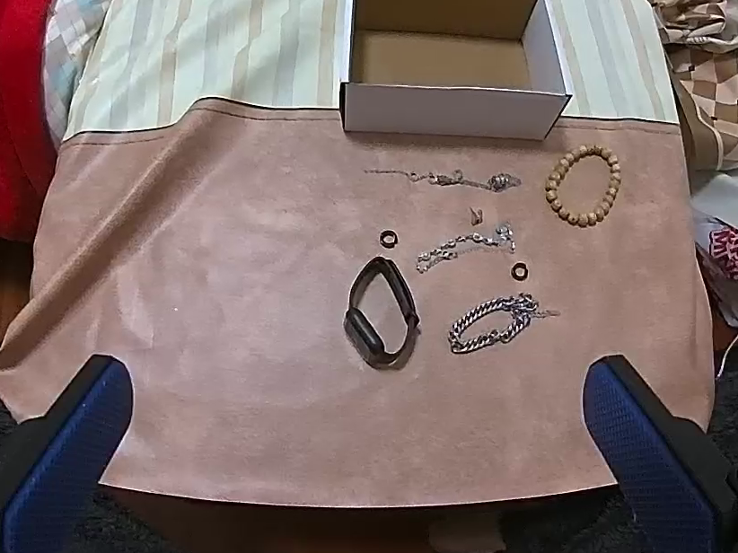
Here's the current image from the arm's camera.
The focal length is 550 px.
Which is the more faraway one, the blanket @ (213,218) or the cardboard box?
the cardboard box

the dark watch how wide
5.5 cm

